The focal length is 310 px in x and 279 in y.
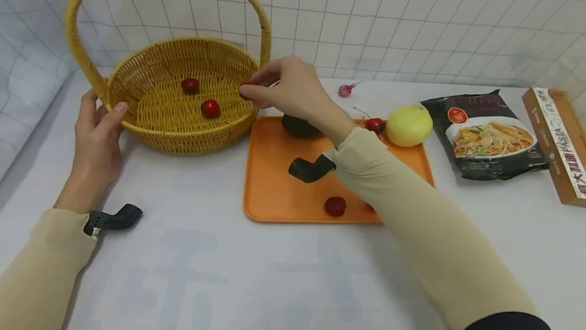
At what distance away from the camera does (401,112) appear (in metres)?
0.509

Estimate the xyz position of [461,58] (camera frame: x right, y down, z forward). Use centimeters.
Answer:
(33.9, -23.7, 60.1)

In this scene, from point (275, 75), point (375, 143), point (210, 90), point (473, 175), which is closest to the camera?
point (375, 143)

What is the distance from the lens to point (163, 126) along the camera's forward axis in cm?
54.2

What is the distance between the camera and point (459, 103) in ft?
1.812

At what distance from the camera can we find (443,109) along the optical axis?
55.0 centimetres

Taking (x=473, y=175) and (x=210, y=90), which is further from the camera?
(x=210, y=90)

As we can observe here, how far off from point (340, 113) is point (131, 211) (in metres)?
0.322

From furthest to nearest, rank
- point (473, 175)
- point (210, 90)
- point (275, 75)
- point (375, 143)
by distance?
point (210, 90)
point (473, 175)
point (275, 75)
point (375, 143)

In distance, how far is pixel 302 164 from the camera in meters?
0.391

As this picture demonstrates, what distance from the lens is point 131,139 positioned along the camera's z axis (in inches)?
20.99

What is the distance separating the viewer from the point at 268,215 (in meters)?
0.468

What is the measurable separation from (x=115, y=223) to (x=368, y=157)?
0.347 meters

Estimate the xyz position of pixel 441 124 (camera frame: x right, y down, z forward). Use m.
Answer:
(0.273, -0.082, 0.559)

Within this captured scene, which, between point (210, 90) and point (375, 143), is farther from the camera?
point (210, 90)

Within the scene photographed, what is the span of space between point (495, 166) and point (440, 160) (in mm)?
85

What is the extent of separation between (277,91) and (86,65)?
0.266m

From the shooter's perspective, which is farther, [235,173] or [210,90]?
[210,90]

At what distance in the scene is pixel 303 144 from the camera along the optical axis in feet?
1.722

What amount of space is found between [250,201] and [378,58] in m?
0.396

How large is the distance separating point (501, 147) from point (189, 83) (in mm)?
564

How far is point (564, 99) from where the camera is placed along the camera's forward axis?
59.0cm

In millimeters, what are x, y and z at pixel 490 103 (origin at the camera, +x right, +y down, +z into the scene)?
(357, -122, 544)
